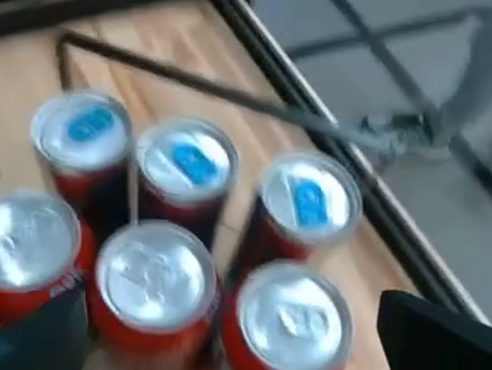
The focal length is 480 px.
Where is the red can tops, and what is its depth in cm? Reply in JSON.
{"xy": [156, 280], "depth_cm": 22.4}
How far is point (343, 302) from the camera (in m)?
0.229
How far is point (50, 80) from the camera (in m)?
0.496
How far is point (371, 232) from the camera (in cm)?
45.1
